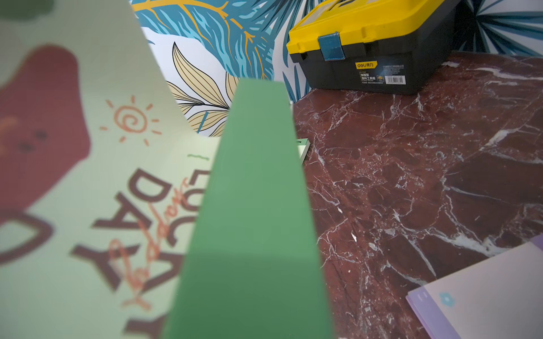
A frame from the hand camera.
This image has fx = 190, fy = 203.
1. What's the camera's distance to the spot at pixel (431, 256)?
238 millimeters
2. Guess how far the spot at pixel (454, 58) is from the lens.
409 millimeters
3. i need the depth for the spot at pixel (317, 154)
452 millimeters
4. From this vantage point, how far off is the spot at pixel (374, 26)?
352 millimeters
5. farther from camera: the spot at pixel (424, 247) or the spot at pixel (354, 18)?
The spot at pixel (354, 18)
6. What's the depth of the spot at pixel (459, 81) in this frame?
368 millimeters
7. What distance separates the spot at pixel (317, 154) from the spot at pixel (374, 26)?
248 millimeters
